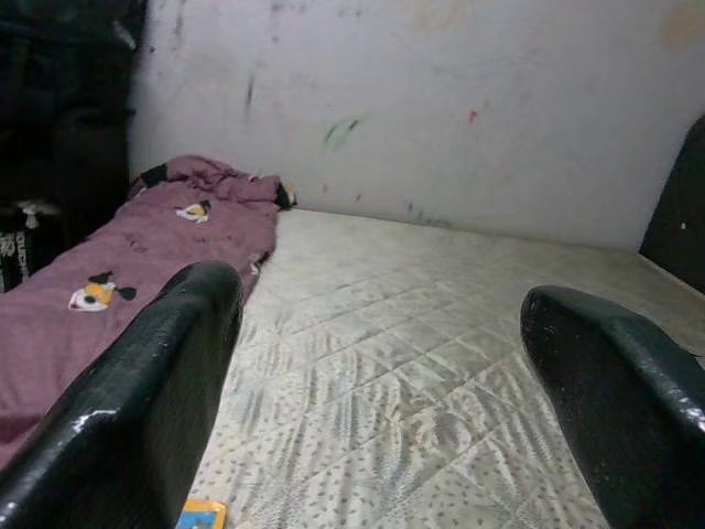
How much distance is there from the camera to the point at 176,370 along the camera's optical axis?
0.067 m

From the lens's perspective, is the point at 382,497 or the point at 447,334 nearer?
the point at 382,497

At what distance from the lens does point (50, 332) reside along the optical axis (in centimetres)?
70.7

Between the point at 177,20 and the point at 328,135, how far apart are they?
21.86 inches

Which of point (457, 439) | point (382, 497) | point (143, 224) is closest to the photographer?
point (382, 497)

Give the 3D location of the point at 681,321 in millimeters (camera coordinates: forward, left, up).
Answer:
(1138, -833, -151)

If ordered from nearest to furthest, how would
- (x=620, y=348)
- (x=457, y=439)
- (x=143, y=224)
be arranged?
(x=620, y=348) < (x=457, y=439) < (x=143, y=224)

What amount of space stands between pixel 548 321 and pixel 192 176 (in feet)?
4.774

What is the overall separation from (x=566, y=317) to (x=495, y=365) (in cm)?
80.3

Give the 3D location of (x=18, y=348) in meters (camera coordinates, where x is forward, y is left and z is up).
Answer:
(0.660, 0.500, -0.128)

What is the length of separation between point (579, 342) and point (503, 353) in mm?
850

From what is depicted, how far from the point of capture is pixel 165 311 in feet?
0.243

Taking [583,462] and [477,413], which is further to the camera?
[477,413]

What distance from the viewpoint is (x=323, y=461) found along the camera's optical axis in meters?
0.578

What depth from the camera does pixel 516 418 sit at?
0.705 metres

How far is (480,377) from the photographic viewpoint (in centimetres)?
79.1

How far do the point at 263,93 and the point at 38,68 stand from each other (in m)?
0.596

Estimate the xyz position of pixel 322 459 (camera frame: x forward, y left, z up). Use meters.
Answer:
(0.581, 0.044, -0.256)

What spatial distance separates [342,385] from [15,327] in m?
0.526

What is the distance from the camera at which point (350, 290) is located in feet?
3.385

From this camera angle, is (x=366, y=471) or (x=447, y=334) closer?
(x=366, y=471)

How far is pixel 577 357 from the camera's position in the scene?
8.0 cm

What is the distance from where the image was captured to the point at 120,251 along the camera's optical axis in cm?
99.0
